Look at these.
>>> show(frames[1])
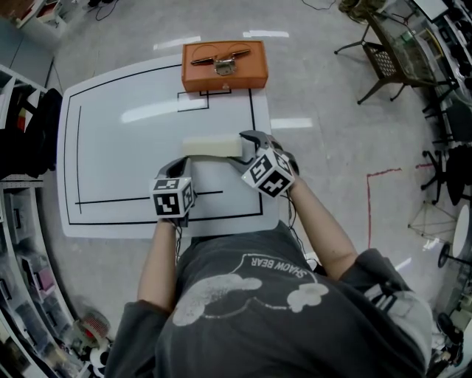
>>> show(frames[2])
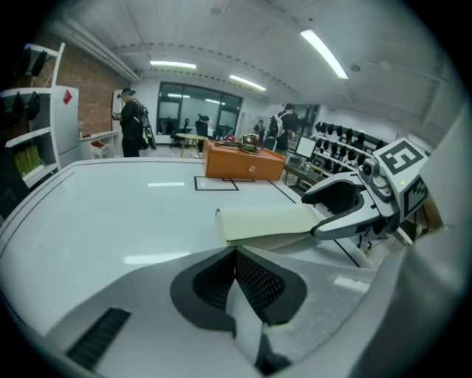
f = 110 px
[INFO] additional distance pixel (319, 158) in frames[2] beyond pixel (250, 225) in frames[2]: 93 inches
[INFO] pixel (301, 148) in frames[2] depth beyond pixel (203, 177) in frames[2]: 76 inches
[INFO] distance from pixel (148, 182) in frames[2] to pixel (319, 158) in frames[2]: 135 inches
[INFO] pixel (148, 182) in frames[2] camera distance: 8 inches
